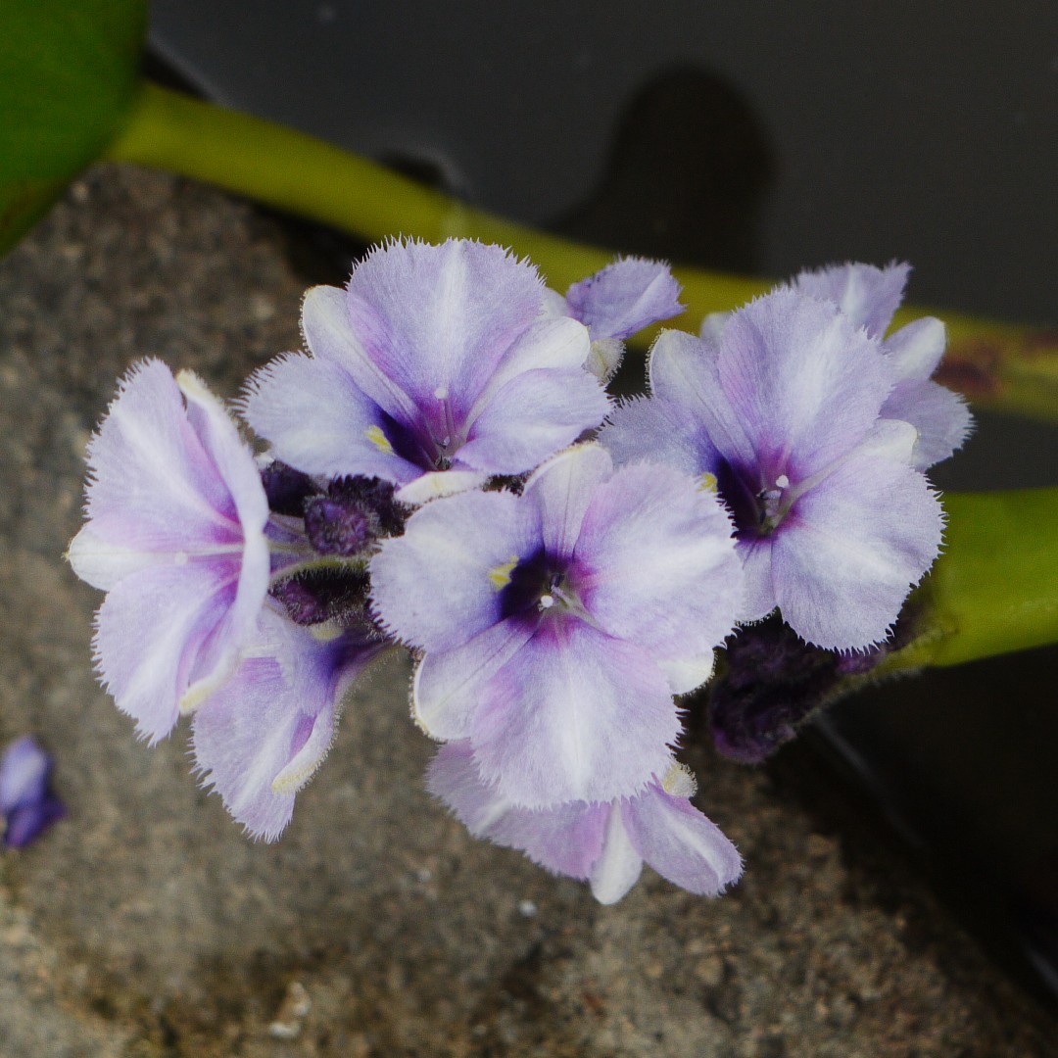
Query: Depth to the flower petal @ (275, 721), please. Report lengths in inches. Just the number.
Result: 6.6
Query: Depth to the flower cluster @ (513, 538), please. Report lengths in inches. Just the number.
Result: 6.2
Query: Depth to the dark purple bud @ (783, 684), please. Report lengths in inches. Just the number.
Result: 7.8
Query: Depth to the spot at pixel (747, 524), please. Report lengths in inches. Just the number.
Result: 7.0
Query: Depth to the spot at pixel (351, 528), please. Report lengths in inches. Just the number.
Result: 6.2
Query: Depth to the spot at pixel (363, 380), please. Report lengths in inches. Just the number.
Result: 6.5
